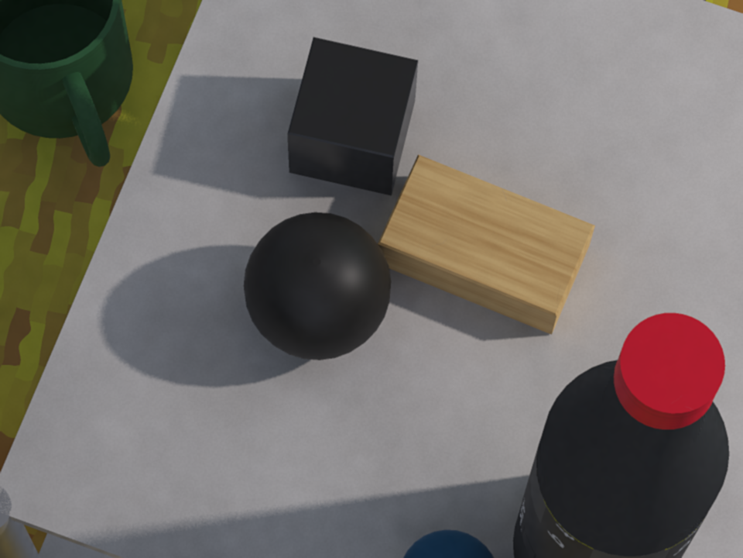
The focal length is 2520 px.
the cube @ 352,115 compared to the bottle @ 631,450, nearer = The bottle.
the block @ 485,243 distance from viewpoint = 947 mm.
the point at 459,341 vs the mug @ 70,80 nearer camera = The point at 459,341.
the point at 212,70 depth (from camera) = 994 mm.
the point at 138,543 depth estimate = 932 mm.
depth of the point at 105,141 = 1213 mm.
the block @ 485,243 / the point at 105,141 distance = 320 mm.
